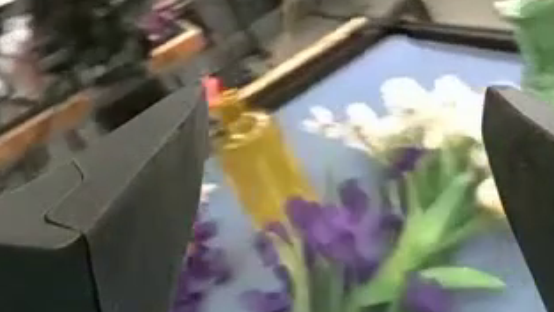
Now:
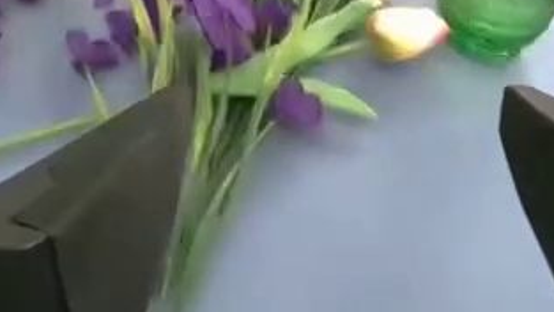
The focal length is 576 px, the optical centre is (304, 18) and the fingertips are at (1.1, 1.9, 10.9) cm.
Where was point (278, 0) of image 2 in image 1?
[397, 209]
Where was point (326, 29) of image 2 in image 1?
[436, 218]
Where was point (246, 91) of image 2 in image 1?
[380, 298]
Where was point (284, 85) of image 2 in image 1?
[410, 282]
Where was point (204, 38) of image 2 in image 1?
[334, 262]
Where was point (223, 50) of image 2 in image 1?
[350, 267]
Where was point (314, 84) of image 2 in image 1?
[435, 271]
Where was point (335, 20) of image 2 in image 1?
[441, 207]
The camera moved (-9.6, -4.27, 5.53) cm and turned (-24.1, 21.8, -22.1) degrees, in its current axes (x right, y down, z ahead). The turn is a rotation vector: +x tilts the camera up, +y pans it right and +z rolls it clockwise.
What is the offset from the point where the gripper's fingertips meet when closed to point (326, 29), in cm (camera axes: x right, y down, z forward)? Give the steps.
Same point in image 1: (436, 218)
Lens distortion: small
Corrected for the turn = (436, 218) rotated by (24.1, -21.8, 22.1) degrees = (180, -38)
Disparity in x = 180 − 326 = -146 px
Pixels from centre = 180 − 304 = -124 px
Depth = (focal length × move right − pixels from centre × move ahead) / disparity = (576 × (-9.6) − (-124) × 5.53) / (-146) = (-5529.6 − (-685.72)) / (-146) = -4843.88 / (-146) = 33.2 cm
Right of the camera = (x − centre x) × depth / focal length = (326 − 304) × 33.2 / 576 = 1.3 cm
Down from the camera = (y − centre y) × depth / focal length = (29 − 18) × 33.2 / 576 = 0.6 cm
From the fingertips = (right, down, depth) − fingertips = (1.3, 0.6, 33.2) − (1.1, 1.9, 10.9) = (0.2, -1.3, 22.3) cm
If I closed now, would that point be between the fingertips? no
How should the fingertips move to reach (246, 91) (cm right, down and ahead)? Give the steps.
Same point in image 1: (380, 298)
Lens distortion: small
Corrected for the turn = (380, 298) rotated by (24.1, -21.8, 22.1) degrees = (102, 11)
Disparity in x = 102 − 246 = -144 px
Pixels from centre = 102 − 304 = -202 px
Depth = (focal length × move right − pixels from centre × move ahead) / disparity = (576 × (-9.6) − (-202) × 5.53) / (-144) = (-5529.6 − (-1117.06)) / (-144) = -4412.54 / (-144) = 30.6 cm
Right of the camera = (x − centre x) × depth / focal length = (246 − 304) × 30.6 / 576 = -3.1 cm
Down from the camera = (y − centre y) × depth / focal length = (91 − 18) × 30.6 / 576 = 3.9 cm
From the fingertips = (right, down, depth) − fingertips = (-3.1, 3.9, 30.6) − (1.1, 1.9, 10.9) = (-4.2, 2.0, 19.7) cm
If I closed now, would that point be between the fingertips? no
